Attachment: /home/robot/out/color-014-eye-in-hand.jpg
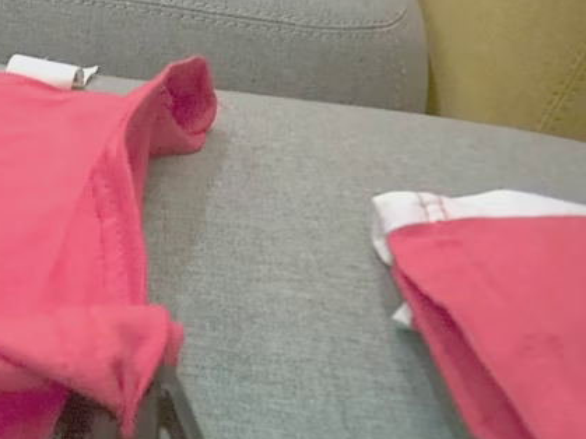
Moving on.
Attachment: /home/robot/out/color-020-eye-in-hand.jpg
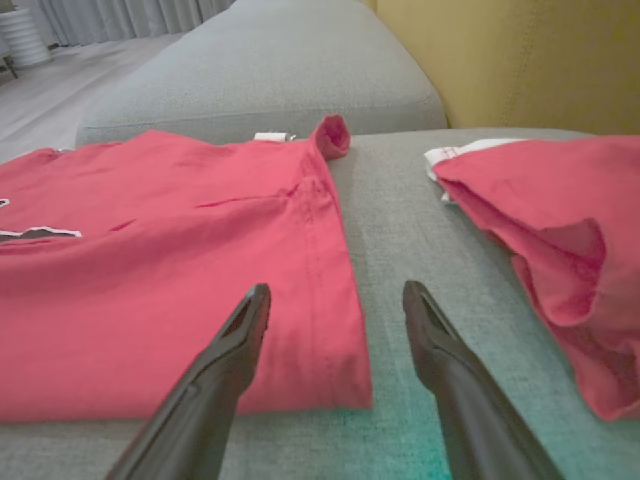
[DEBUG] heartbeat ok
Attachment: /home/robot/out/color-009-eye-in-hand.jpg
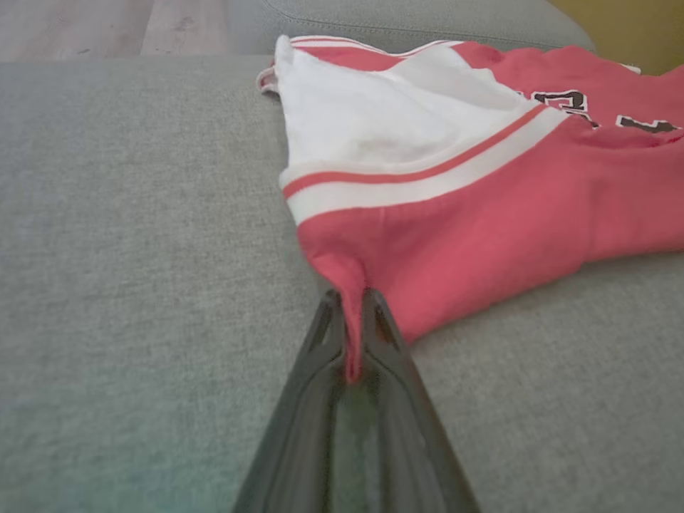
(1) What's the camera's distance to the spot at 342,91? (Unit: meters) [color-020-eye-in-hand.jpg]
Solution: 0.459 m
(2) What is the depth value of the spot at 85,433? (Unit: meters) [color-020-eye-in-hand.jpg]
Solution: 0.101 m
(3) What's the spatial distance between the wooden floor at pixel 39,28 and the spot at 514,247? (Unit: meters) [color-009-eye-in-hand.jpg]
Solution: 1.476 m
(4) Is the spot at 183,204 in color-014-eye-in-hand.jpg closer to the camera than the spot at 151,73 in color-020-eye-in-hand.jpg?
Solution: Yes
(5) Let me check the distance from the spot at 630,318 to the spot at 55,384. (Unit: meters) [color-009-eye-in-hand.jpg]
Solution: 0.174 m
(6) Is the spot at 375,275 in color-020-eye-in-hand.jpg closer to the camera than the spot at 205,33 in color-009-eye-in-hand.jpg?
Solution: Yes
